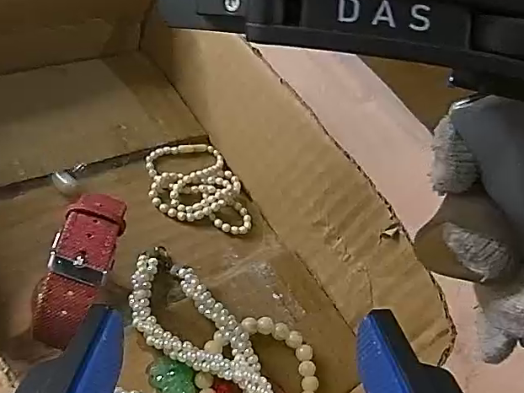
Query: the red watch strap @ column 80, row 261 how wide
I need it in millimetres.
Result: 20 millimetres
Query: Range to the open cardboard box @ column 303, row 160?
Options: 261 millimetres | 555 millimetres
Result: 261 millimetres
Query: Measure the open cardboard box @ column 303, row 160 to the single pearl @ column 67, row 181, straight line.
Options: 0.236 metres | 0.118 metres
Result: 0.118 metres
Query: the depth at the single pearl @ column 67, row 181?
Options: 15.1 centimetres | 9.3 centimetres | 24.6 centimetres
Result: 24.6 centimetres
